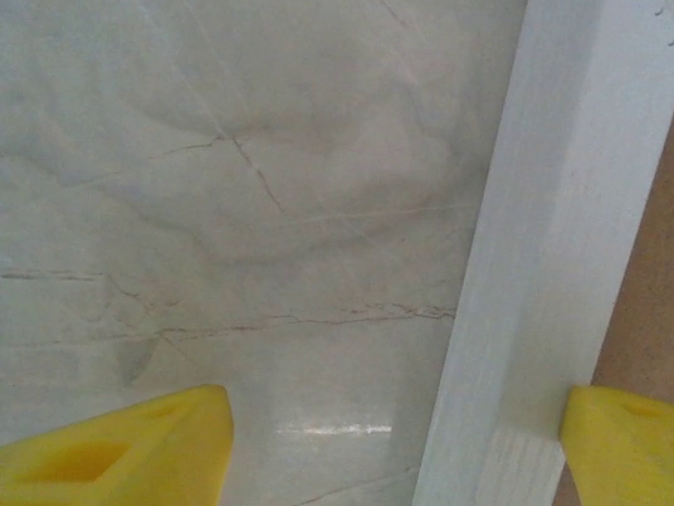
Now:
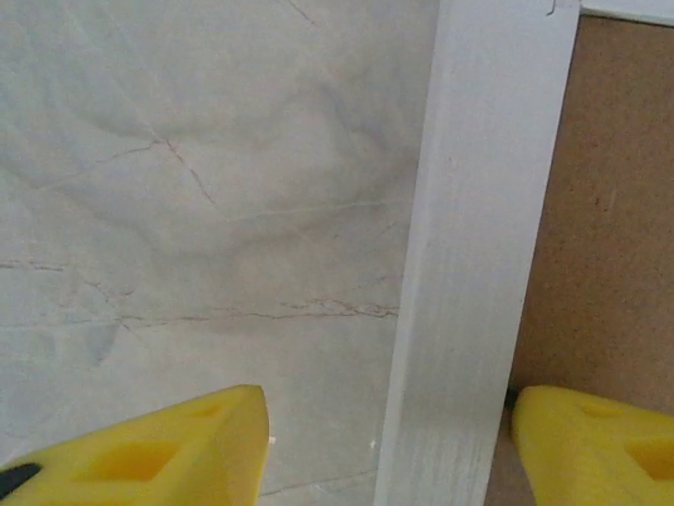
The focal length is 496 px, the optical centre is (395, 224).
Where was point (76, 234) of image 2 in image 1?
[115, 239]
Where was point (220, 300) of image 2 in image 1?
[277, 307]
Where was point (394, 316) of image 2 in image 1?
[450, 317]
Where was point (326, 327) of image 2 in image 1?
[383, 331]
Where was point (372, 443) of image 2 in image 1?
[417, 442]
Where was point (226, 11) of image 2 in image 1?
[312, 2]
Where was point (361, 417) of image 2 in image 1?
[409, 417]
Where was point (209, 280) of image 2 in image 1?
[266, 287]
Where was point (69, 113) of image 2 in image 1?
[119, 102]
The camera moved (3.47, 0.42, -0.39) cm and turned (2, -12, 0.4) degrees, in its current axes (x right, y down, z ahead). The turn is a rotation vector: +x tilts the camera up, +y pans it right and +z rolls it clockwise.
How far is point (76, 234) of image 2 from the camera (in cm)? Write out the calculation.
Same point in image 1: (115, 239)
Lens distortion: small
Corrected for the turn = (115, 239) rotated by (-2, 12, -0.4) degrees = (239, 256)
Disparity in x = 239 − 76 = 163 px
Pixels from centre = 239 − 395 = -156 px
Depth = (focal length × move right − pixels from centre × move ahead) ÷ disparity = (496 × 3.47 − (-156) × (-0.39)) ÷ 163 = (1721.12 − 60.84) ÷ 163 = 1660.28 ÷ 163 = 10.2 cm
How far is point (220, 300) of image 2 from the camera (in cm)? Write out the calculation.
Same point in image 1: (277, 307)
Lens distortion: small
Corrected for the turn = (277, 307) rotated by (-2, 12, -0.4) degrees = (383, 323)
Disparity in x = 383 − 220 = 163 px
Pixels from centre = 383 − 395 = -12 px
Depth = (focal length × move right − pixels from centre × move ahead) ÷ disparity = (496 × 3.47 − (-12) × (-0.39)) ÷ 163 = (1721.12 − 4.68) ÷ 163 = 1716.44 ÷ 163 = 10.5 cm
